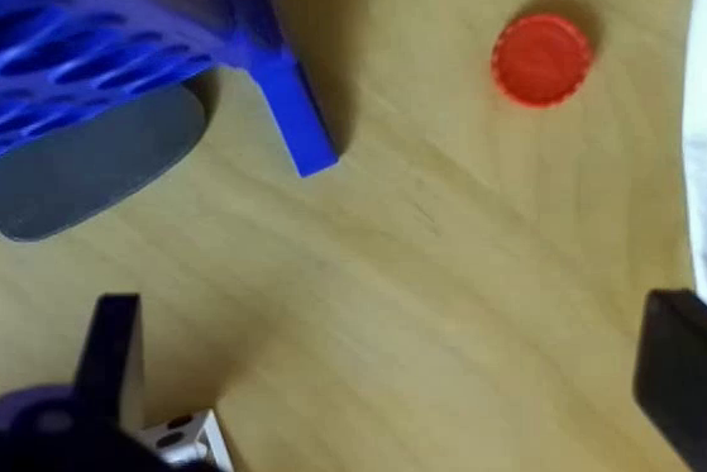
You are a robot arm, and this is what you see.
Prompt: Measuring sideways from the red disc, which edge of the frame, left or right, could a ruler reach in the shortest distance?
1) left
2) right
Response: 2

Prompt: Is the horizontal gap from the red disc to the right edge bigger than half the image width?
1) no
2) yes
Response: 1

